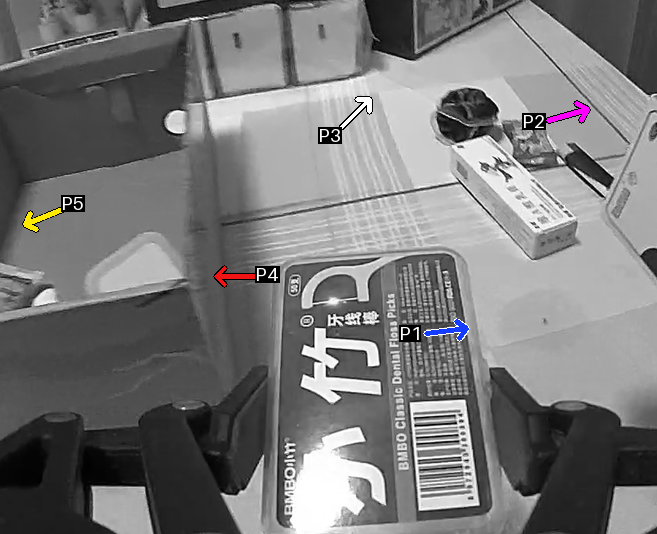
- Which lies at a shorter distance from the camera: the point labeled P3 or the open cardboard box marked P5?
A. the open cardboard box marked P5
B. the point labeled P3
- A. the open cardboard box marked P5
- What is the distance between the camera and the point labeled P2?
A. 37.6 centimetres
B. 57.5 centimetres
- B. 57.5 centimetres
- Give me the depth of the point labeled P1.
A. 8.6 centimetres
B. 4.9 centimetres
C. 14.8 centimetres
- C. 14.8 centimetres
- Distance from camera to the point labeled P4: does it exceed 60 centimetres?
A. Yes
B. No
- B. No
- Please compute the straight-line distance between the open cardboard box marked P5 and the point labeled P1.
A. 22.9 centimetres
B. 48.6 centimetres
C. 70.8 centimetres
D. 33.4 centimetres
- B. 48.6 centimetres
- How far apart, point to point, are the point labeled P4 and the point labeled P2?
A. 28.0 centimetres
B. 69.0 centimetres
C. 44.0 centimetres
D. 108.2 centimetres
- C. 44.0 centimetres
